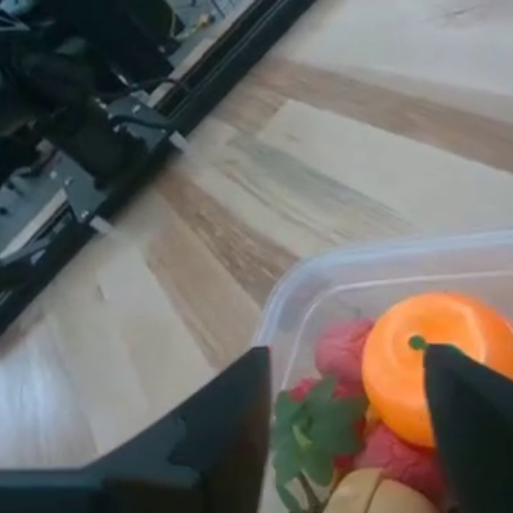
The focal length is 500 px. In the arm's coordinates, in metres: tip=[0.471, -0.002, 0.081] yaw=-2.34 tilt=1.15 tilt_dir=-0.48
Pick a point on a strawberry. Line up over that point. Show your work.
Strawberry: pixel (408, 461)
Spot straight below the gripper: (481, 486)
Error right in the image ≈ -0.015 m
Error up in the image ≈ 0.002 m
Image right, in the arm's axes = (cos(yaw), sin(yaw)) = (cos(-2.34), sin(-2.34)) = (-0.696, -0.718)
Image up, in the arm's axes = (-sin(yaw), cos(yaw)) = (0.718, -0.696)
Move = error right · image right + error up · image up = -0.015 · (-0.696, -0.718) + 0.002 · (0.718, -0.696) = (0.012, 0.009) m
New position = tip + move = (0.471, -0.002) + (0.012, 0.009) = (0.483, 0.007) m
Length of the move = √(0.012² + 0.009²) = 0.015 m
Already lined up (within 0.02 m)? 0.015 < 0.02, so yes
